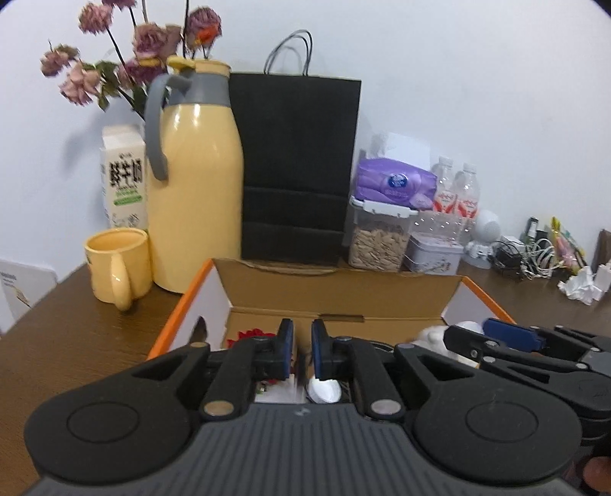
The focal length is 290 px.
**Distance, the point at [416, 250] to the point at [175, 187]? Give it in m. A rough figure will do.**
0.42 meters

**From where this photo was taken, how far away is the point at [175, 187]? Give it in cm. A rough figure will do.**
Estimated at 31 centimeters.

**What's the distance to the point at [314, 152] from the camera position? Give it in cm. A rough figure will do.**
It's roughly 45 centimeters from the lens.

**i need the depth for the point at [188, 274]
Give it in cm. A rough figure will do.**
36 centimeters.

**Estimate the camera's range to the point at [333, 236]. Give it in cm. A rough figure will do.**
Estimated at 50 centimeters.

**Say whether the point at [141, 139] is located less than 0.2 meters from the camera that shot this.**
No

